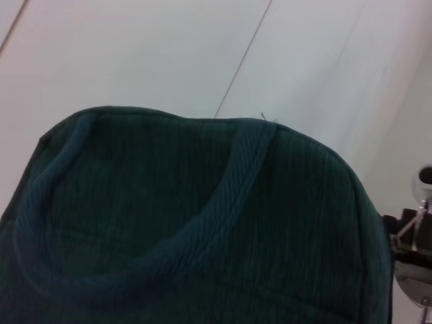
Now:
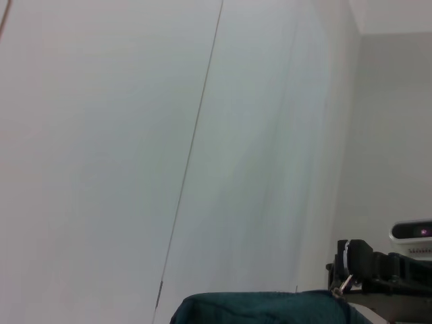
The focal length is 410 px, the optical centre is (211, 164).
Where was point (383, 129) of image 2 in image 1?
out of view
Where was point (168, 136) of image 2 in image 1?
[220, 48]
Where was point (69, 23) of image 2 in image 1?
out of view
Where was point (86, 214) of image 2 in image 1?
[128, 97]
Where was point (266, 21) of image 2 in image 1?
out of view
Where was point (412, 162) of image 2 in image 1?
out of view
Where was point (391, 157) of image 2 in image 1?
out of view
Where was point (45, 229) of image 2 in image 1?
[89, 96]
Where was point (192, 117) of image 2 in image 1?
[247, 36]
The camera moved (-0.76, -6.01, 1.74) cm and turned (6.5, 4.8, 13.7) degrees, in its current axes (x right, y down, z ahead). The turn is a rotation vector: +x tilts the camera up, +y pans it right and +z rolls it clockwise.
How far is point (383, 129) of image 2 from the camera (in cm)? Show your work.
In image 1: out of view, so can't triangulate
Depth ≈ 177.7 cm
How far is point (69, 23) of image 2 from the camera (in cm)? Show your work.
In image 1: out of view, so can't triangulate
Depth ≈ 50.0 cm
